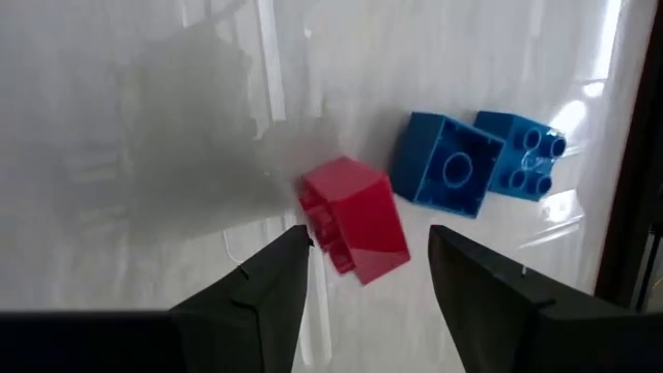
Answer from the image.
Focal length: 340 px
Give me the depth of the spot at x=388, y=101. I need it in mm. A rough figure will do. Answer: 133 millimeters.
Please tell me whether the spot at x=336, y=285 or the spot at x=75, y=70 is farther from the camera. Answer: The spot at x=336, y=285.
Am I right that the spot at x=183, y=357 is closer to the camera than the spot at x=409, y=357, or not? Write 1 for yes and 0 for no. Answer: 1
